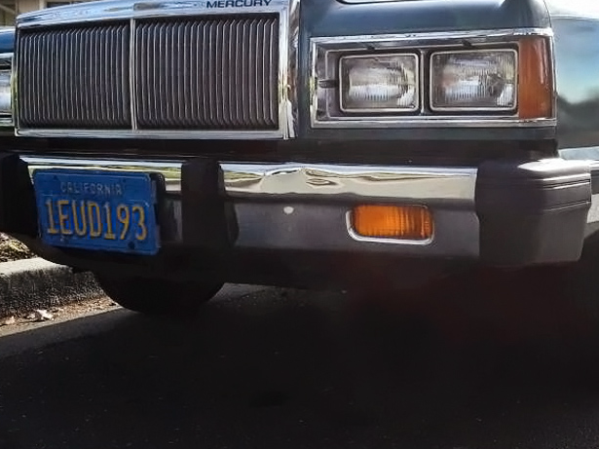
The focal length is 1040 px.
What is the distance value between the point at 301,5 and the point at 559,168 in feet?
2.74

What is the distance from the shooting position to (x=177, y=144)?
3.11 metres

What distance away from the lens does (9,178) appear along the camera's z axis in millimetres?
3202

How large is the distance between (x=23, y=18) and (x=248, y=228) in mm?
1248

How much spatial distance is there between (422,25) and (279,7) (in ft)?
1.39

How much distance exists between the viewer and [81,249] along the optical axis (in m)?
3.15

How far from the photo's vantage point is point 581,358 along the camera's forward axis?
325 cm

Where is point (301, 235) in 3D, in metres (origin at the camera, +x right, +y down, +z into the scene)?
(0.01, 0.03, 2.74)

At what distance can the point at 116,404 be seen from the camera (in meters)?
3.35

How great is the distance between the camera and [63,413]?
329 cm

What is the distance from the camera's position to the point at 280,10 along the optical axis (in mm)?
2811

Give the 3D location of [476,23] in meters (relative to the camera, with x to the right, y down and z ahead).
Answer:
(0.44, -0.50, 2.57)

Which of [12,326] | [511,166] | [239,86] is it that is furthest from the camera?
[12,326]

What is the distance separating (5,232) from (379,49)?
1.36m

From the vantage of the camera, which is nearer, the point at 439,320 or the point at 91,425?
the point at 91,425

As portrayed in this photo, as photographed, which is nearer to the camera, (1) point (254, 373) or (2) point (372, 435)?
(2) point (372, 435)

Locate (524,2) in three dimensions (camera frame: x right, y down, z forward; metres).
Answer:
(0.56, -0.55, 2.54)

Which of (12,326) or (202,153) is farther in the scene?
(12,326)

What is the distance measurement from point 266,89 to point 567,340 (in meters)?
1.24

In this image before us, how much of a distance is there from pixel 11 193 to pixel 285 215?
96 cm

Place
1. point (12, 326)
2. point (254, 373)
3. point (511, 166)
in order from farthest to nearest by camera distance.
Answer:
point (12, 326), point (254, 373), point (511, 166)

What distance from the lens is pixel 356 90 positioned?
2.74 meters

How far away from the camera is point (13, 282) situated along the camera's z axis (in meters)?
4.55
